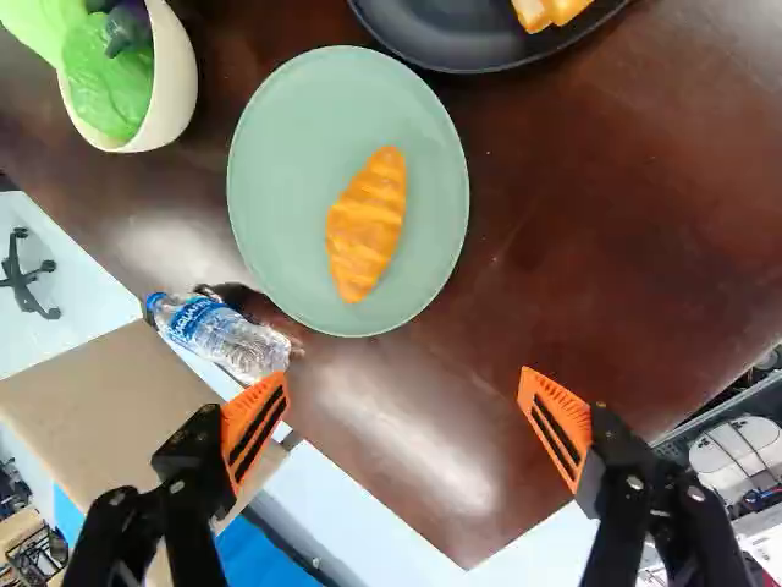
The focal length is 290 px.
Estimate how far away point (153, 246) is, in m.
0.40
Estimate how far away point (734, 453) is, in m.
0.52
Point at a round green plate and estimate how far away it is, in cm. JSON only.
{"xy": [276, 185], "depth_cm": 30.1}
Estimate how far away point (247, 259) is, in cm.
32.7
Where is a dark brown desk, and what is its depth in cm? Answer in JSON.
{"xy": [585, 208], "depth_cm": 22.7}
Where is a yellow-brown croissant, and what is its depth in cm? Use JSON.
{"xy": [365, 224], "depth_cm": 24.3}
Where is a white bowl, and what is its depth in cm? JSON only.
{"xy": [180, 80], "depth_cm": 27.1}
